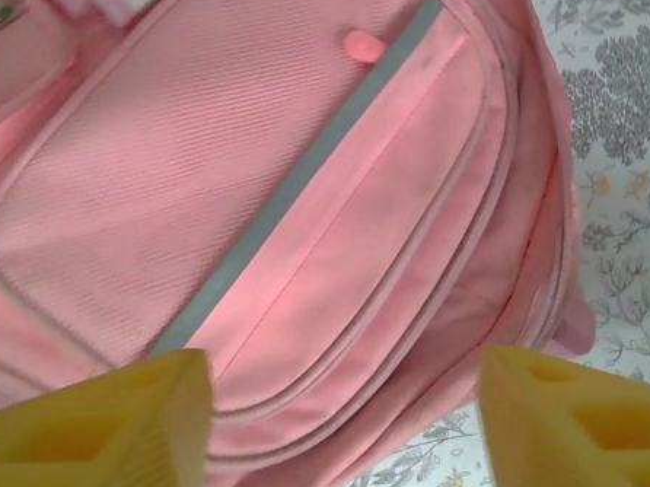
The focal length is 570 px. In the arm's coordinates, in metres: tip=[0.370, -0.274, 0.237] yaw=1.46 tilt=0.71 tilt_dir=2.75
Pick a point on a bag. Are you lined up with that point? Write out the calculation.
Bag: at (212, 83)
Going straight down, the gripper lands at: (265, 329)
Gap right in the image ≈ -0.024 m
Gap up in the image ≈ 0.100 m
Image right, in the arm's axes = (cos(yaw), sin(yaw)) = (cos(1.46), sin(1.46)) = (0.111, 0.994)
Image up, in the arm's axes = (-sin(yaw), cos(yaw)) = (-0.994, 0.111)
Move = gap right × image right + gap up × image up = -0.024 × (0.111, 0.994) + 0.100 × (-0.994, 0.111) = (-0.102, -0.013) m
Target = tip + move = (0.370, -0.274) + (-0.102, -0.013) = (0.268, -0.287) m
Length of the move = √((-0.102)² + (-0.013)²) = 0.103 m
Lined up (within 0.02 m)? 0.103 ≥ 0.02, so no
